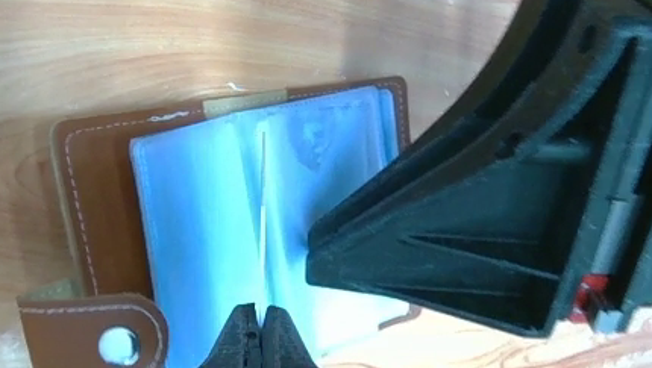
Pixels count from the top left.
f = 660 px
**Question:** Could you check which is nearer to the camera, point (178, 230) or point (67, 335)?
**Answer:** point (67, 335)

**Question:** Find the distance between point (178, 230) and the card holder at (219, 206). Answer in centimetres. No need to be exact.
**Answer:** 2

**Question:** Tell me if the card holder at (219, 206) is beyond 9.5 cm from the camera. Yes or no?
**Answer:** Yes

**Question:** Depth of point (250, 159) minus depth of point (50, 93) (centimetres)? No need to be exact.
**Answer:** 3

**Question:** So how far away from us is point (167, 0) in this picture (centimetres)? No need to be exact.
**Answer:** 21

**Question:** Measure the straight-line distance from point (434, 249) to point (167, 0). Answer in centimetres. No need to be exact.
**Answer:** 11

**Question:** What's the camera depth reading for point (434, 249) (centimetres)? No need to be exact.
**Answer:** 21

